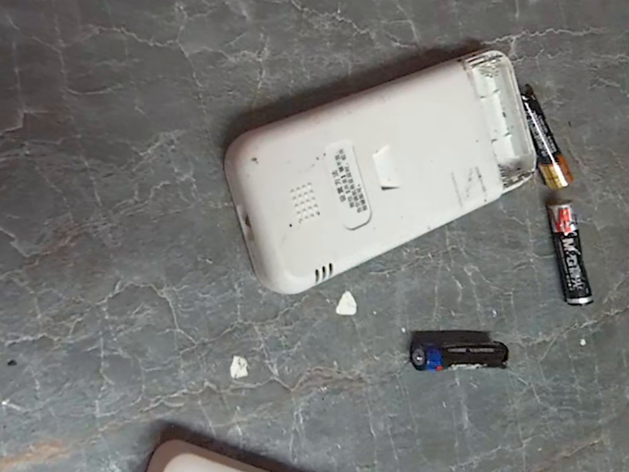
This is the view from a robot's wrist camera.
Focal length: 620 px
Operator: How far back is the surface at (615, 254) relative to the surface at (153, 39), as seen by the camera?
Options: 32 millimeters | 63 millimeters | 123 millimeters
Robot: 123 millimeters
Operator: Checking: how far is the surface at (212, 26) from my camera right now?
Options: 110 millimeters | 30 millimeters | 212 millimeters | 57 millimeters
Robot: 212 millimeters
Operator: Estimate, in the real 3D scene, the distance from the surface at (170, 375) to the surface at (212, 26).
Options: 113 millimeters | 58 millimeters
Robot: 113 millimeters
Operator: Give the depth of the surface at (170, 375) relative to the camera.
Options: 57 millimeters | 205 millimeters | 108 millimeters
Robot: 205 millimeters
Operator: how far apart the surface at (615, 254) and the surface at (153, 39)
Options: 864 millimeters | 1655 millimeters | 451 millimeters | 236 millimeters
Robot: 236 millimeters
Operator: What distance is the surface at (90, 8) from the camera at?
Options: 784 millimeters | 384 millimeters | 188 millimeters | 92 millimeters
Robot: 188 millimeters
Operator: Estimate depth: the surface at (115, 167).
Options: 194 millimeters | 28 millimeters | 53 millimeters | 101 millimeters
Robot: 194 millimeters
